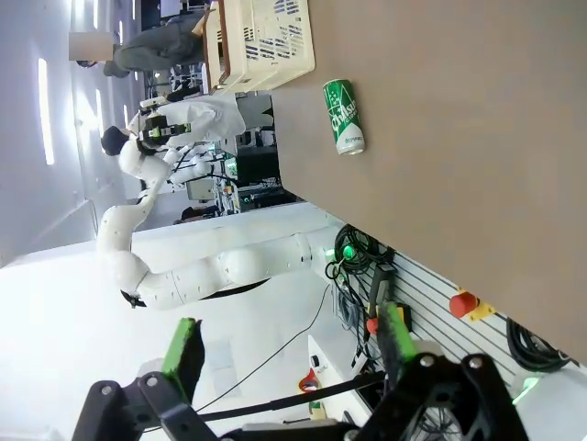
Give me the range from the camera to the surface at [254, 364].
around 219.9 centimetres
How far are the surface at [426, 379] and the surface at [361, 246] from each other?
around 81.3 centimetres
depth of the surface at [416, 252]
around 49.2 centimetres
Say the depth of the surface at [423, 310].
around 71.2 centimetres
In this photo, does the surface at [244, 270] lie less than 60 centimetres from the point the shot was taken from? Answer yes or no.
no
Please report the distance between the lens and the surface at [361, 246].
around 88.8 centimetres
